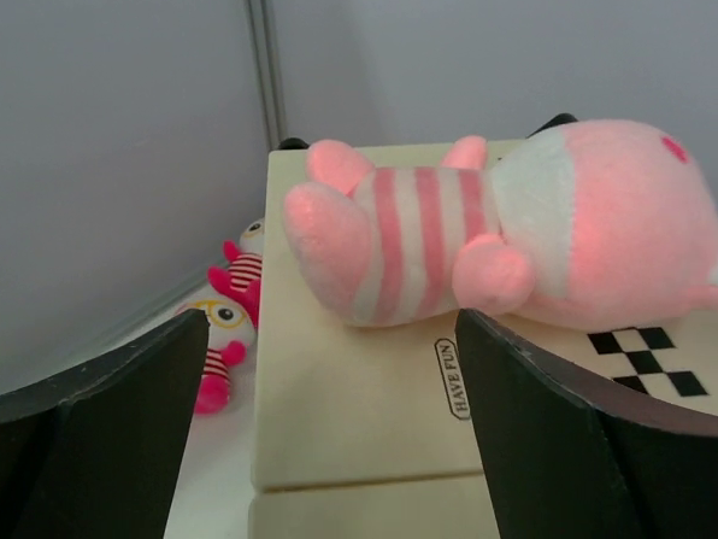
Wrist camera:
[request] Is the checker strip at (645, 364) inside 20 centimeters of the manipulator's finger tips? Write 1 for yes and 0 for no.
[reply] 1
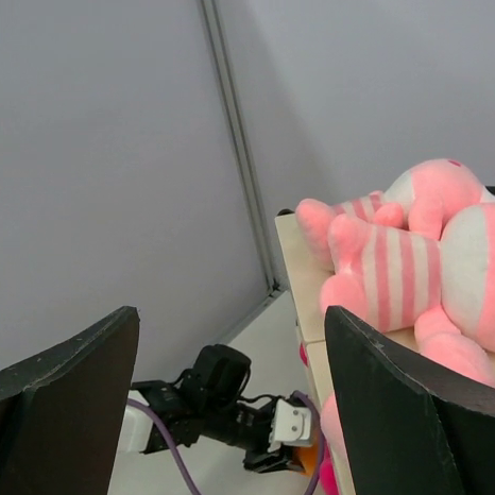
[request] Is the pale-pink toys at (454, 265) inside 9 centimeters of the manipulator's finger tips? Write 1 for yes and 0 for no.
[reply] 0
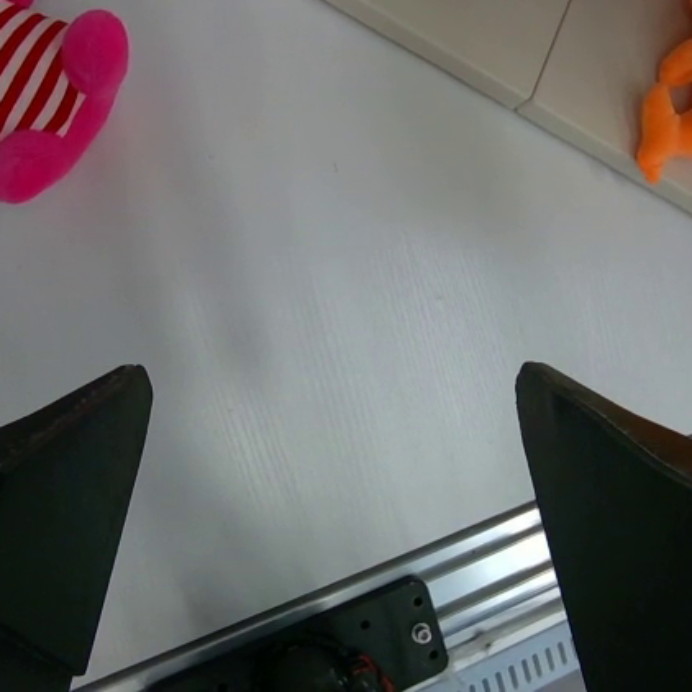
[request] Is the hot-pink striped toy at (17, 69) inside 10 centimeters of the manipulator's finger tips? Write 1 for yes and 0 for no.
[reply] 0
